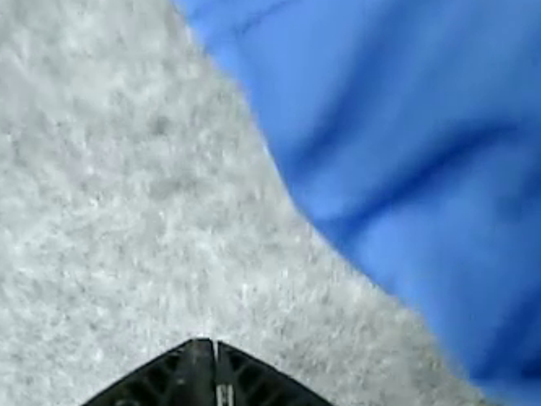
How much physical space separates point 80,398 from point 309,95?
4.00 inches

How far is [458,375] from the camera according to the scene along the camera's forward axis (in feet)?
0.639

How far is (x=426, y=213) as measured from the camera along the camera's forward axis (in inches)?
6.77

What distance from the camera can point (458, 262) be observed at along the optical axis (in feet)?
0.575

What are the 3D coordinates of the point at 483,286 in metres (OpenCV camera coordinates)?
(0.050, 0.020, 0.177)

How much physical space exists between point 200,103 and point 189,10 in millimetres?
20

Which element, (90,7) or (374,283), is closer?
(90,7)

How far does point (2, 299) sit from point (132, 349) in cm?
3.5

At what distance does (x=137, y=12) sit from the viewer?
156 mm

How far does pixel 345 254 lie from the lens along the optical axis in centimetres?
17.9

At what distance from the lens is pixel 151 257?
7.04 inches

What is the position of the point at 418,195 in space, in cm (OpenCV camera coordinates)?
(3.4, -0.2, 17.1)

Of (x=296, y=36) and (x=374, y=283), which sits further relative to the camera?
(x=374, y=283)

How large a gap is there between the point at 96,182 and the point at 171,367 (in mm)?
62

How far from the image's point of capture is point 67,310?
7.23 inches

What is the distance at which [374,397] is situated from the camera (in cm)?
19.7

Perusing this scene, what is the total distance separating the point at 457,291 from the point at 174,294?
0.226 ft

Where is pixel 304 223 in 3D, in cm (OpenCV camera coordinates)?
(0.8, 0.5, 17.6)

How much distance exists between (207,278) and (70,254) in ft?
0.111

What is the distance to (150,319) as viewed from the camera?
0.609 ft
